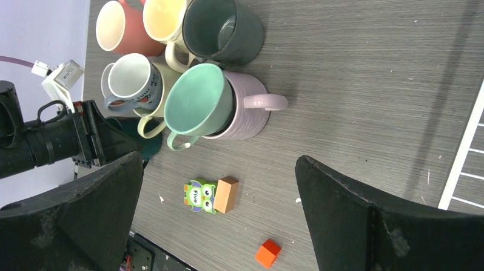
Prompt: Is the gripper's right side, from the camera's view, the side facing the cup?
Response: no

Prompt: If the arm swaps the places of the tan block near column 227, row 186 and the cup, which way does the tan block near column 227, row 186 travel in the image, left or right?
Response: left

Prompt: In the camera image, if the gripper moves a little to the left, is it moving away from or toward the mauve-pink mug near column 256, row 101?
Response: away from

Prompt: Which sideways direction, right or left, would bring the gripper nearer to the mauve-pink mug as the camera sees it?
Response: right

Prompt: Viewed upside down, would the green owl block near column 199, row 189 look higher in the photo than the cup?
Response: yes

